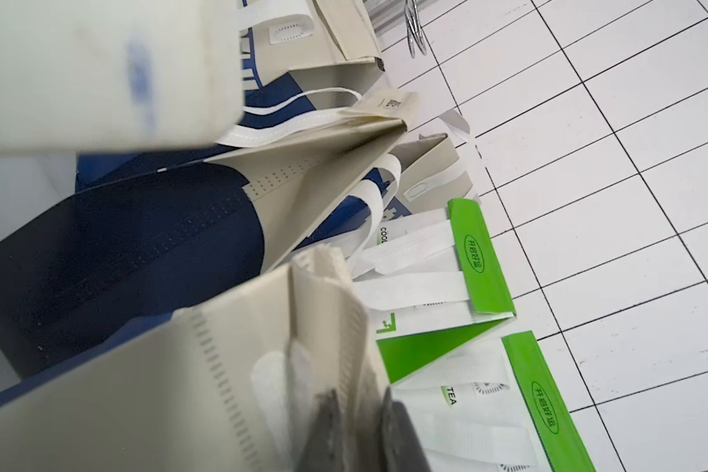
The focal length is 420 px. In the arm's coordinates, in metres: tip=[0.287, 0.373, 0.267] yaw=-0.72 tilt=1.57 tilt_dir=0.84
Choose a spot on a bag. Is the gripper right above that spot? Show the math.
Bag: at (149, 242)
Where the gripper would land: (270, 464)
Error right in the image ≈ -0.022 m
Error up in the image ≈ 0.127 m
Image right, in the arm's axes = (cos(yaw), sin(yaw)) = (cos(-0.72), sin(-0.72)) = (0.752, -0.659)
Image up, in the arm's axes = (-sin(yaw), cos(yaw)) = (0.659, 0.752)
Move = error right * image right + error up * image up = -0.022 * (0.752, -0.659) + 0.127 * (0.659, 0.752) = (0.067, 0.110) m
Goal = tip + move = (0.287, 0.373) + (0.067, 0.110) = (0.354, 0.483) m
Distance to move = sqrt(0.067^2 + 0.110^2) = 0.129 m
Lined up (within 0.02 m)? 0.129 >= 0.02, so no
